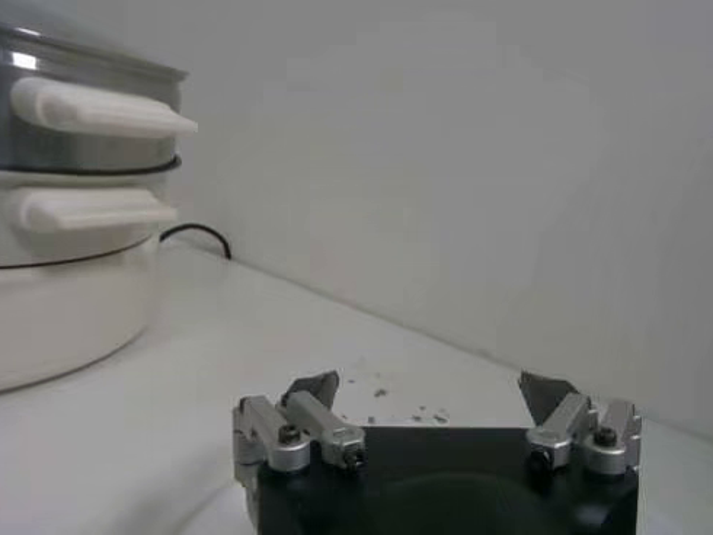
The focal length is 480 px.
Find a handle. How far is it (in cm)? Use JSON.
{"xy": [61, 106], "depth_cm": 24.2}
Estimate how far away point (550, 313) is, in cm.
50.3
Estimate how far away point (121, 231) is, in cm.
33.6
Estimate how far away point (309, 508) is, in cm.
12.7
